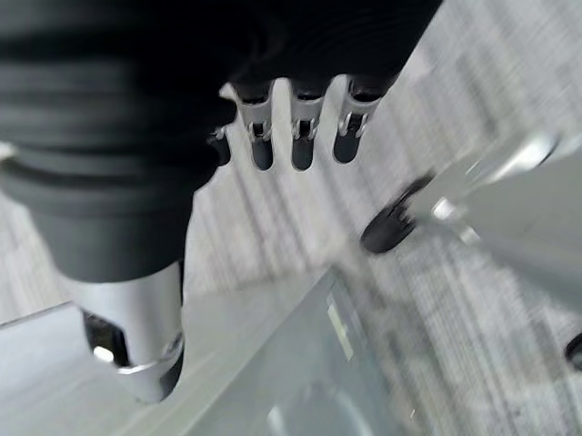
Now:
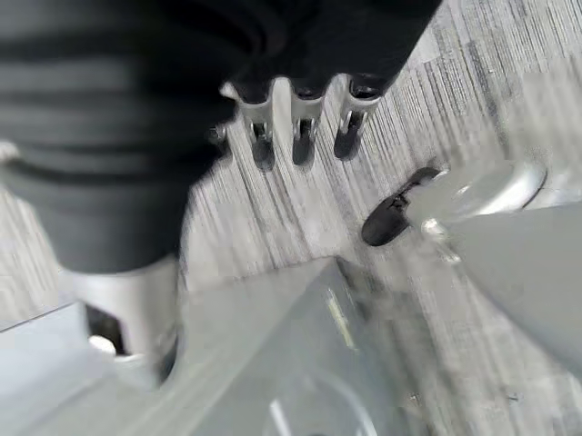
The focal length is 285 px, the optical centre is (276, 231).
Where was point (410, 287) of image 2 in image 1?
[410, 297]
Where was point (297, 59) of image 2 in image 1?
on the gripper
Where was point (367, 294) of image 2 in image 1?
[367, 305]
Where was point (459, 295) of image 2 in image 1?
[459, 305]
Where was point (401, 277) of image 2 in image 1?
[400, 287]
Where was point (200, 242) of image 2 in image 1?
[196, 252]
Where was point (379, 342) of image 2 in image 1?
[379, 355]
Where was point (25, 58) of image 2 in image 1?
on the gripper
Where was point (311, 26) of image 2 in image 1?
on the gripper
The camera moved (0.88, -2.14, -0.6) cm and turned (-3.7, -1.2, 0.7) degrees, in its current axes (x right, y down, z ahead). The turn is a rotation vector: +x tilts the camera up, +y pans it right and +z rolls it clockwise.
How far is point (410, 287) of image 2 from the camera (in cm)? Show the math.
Match in image 1: (410, 297)
Lens distortion: small
Corrected for the turn = (410, 297) rotated by (3.7, 1.2, -0.7) degrees = (416, 277)
Shift in y = 277 - 287 = -10 px
Pixels from centre = 277 - 231 = 46 px
Depth = (focal length · move down - pixels from centre · move ahead) / shift = (285 · (-2.14) - 46 · (-0.6)) / (-10) = (-609.9 - (-27.6)) / (-10) = -582.3 / (-10) = 58.2 cm
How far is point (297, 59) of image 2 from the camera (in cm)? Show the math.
Match in image 1: it moves with the camera, so can't triangulate
Estimated depth ≈ 8.1 cm
